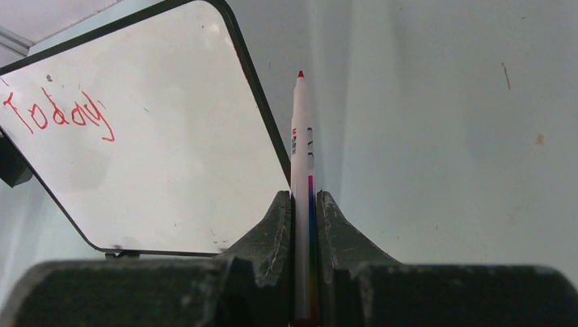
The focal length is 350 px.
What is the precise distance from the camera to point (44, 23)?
724 mm

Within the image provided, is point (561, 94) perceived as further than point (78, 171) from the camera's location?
No

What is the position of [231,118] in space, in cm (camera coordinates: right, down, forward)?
(-4.0, -3.2, 24.5)

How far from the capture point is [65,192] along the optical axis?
12.98 inches

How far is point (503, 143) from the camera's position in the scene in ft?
0.83

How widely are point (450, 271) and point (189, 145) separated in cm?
25.1

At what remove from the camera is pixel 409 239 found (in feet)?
0.88

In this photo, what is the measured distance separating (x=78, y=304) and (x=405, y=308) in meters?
0.03

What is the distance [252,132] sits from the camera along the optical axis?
0.25m

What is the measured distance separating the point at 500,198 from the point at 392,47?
169 mm

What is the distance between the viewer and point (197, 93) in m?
0.24

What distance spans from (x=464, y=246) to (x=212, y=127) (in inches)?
7.95

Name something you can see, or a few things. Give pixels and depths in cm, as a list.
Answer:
- board (165, 150): 27.5 cm
- red-tipped marker (301, 142): 15.6 cm

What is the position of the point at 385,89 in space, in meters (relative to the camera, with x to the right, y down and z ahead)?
(0.089, -0.069, 0.317)

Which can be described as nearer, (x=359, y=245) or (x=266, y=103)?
(x=359, y=245)

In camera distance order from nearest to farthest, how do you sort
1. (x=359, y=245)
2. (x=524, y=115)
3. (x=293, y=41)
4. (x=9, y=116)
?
(x=359, y=245)
(x=524, y=115)
(x=9, y=116)
(x=293, y=41)

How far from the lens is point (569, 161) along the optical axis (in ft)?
0.75

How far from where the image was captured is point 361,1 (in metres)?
0.36
